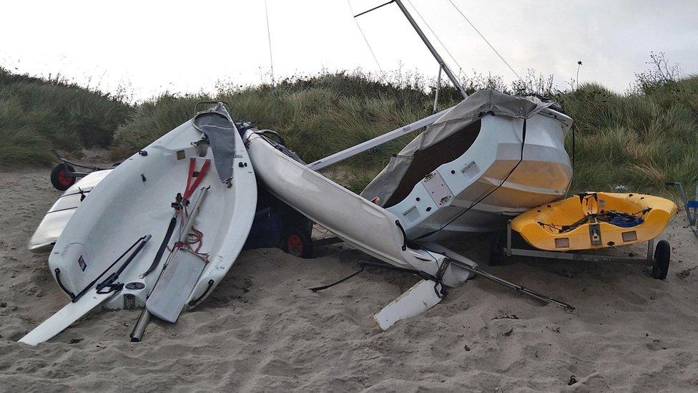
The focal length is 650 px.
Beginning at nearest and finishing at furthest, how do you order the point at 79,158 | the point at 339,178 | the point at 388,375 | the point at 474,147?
the point at 388,375
the point at 474,147
the point at 339,178
the point at 79,158

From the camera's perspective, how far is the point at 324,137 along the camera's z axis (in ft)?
29.8

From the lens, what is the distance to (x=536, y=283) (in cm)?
494

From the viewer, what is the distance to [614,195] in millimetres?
5285

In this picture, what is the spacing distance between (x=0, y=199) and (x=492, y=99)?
5472 millimetres

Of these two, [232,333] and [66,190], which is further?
[66,190]

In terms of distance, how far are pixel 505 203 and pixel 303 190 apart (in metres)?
1.66

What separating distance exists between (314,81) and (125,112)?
11.6 ft

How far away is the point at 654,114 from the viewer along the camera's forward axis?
870 centimetres

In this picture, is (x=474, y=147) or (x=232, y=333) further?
(x=474, y=147)

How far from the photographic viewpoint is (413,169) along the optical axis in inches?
237

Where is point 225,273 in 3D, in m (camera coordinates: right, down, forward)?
(-0.92, 0.57, 4.81)

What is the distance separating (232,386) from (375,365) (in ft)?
2.62

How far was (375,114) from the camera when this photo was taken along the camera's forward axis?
9648 mm

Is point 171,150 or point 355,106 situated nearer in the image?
point 171,150

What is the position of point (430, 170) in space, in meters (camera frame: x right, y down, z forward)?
(0.77, -0.24, 6.07)

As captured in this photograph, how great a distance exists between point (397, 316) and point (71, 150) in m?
7.41

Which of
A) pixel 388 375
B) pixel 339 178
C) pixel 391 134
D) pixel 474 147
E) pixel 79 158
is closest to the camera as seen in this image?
pixel 388 375

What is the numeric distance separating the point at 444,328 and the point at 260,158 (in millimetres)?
2703

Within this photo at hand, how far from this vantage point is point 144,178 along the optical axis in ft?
19.6

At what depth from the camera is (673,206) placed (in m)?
4.68

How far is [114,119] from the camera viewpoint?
11.2 meters

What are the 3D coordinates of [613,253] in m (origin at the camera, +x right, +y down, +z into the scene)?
(2.21, 0.48, 5.40)
